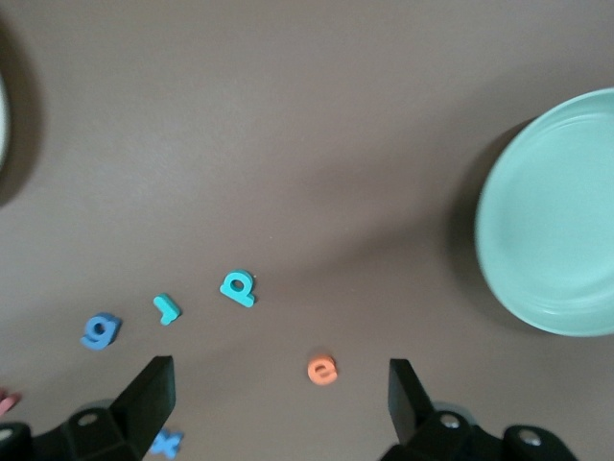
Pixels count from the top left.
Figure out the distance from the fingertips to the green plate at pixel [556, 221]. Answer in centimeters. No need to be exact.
Approx. 27 centimeters.
